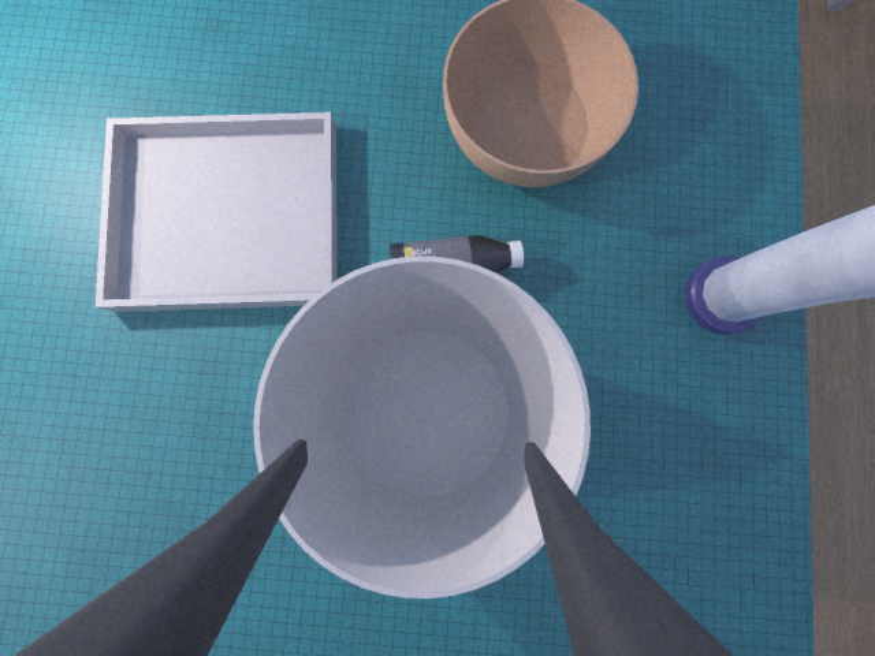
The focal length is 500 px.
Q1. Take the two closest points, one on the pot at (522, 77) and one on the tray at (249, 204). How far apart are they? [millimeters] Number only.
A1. 135

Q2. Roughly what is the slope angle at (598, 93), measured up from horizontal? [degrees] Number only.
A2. 63

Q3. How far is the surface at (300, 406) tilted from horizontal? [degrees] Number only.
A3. 83

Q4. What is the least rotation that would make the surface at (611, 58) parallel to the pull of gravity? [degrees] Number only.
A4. 7

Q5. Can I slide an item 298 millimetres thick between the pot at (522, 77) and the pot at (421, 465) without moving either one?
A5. Nope.

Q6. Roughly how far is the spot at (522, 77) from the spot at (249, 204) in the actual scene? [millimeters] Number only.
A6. 370

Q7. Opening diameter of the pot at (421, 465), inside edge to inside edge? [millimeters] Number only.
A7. 240

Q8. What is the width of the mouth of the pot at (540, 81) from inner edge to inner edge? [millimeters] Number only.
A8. 201

